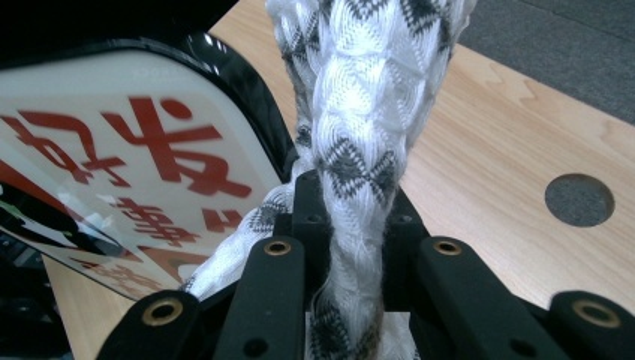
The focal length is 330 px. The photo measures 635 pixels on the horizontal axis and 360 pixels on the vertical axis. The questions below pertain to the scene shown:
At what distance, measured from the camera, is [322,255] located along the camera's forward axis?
7.8 cm

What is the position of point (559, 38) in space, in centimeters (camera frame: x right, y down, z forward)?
(76.9, -44.7, 102.4)

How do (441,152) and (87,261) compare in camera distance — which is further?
(441,152)

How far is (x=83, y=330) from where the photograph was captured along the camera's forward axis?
0.413m

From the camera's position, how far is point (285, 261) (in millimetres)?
66

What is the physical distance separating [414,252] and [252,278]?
3.8cm

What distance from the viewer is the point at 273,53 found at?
47.7cm

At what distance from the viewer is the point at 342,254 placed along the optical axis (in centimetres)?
7.4

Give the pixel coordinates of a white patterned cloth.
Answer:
(366, 96)

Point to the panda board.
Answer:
(135,158)

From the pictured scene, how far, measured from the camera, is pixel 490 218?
30.2 centimetres

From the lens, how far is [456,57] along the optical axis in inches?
14.78

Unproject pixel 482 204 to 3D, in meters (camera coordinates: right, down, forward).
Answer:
(0.158, 0.024, 0.309)

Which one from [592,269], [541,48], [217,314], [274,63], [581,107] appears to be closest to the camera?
[217,314]

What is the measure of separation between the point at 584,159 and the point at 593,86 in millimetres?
895

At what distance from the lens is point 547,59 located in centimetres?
101.2

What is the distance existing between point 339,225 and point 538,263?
0.924ft

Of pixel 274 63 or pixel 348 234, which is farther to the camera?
pixel 274 63

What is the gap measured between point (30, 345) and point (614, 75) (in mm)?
1483
